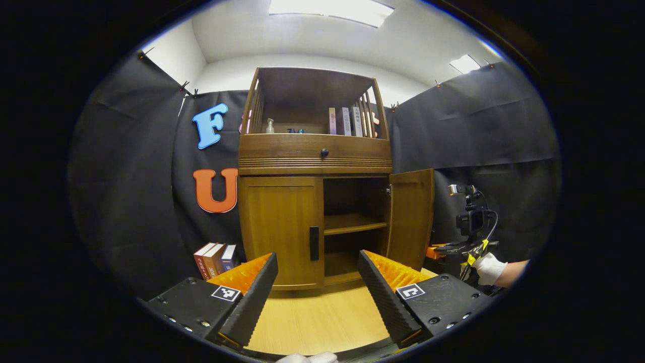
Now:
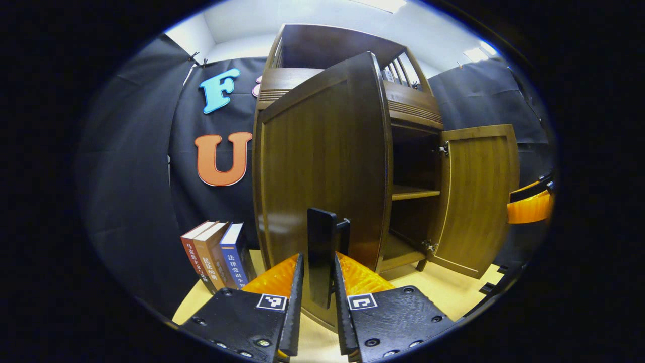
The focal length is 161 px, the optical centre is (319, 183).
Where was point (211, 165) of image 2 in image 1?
[208, 195]
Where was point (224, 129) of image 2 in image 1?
[217, 164]
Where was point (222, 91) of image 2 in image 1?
[213, 127]
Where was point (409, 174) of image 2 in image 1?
[367, 205]
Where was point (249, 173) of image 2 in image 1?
[239, 202]
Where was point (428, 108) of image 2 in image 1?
[376, 155]
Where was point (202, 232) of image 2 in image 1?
[208, 250]
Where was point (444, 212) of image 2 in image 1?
[388, 241]
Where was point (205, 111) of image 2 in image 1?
[200, 146]
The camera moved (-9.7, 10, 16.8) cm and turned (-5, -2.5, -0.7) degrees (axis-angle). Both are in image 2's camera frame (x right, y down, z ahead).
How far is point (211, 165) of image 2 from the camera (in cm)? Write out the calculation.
Same point in image 1: (208, 195)
Lens distortion: too large to triangulate
Depth by eye ≈ 64.9 cm
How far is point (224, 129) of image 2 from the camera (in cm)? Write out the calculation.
Same point in image 1: (217, 164)
Lens distortion: too large to triangulate
Depth by eye ≈ 65.4 cm
